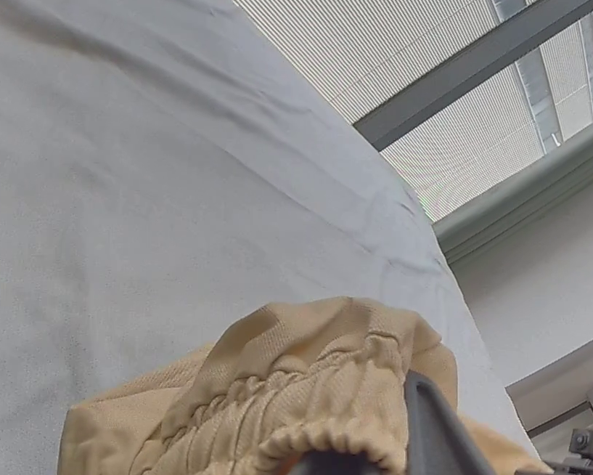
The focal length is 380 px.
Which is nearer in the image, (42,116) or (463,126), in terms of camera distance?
(42,116)

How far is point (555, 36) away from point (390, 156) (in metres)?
0.893

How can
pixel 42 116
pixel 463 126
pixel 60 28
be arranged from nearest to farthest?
pixel 42 116
pixel 60 28
pixel 463 126

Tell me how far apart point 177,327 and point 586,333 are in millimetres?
2053

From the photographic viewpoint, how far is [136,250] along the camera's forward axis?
12.89 inches

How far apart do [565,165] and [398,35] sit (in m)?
1.157

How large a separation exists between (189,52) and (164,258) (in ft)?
1.253

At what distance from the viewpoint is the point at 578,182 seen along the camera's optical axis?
1715 mm

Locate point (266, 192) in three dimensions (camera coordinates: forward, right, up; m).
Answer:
(0.558, -0.045, 0.065)

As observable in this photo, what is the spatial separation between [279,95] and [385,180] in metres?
0.594

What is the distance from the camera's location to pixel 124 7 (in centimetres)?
46.0

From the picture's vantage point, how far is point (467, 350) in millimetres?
964

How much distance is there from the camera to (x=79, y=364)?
24.1 cm

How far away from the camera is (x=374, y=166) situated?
4.165 ft

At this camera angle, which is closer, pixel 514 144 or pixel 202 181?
pixel 202 181

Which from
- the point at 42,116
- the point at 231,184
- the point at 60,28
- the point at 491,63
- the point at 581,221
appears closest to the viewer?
the point at 42,116

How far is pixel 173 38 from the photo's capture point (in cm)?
54.2

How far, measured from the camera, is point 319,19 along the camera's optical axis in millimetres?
1150

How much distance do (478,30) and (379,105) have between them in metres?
0.519

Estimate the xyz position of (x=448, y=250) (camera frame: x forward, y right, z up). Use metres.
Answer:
(1.969, 0.830, -0.087)

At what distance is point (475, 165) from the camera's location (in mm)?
1699

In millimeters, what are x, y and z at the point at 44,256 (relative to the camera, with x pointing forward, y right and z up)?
(255, -181, -18)

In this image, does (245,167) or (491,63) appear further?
(491,63)
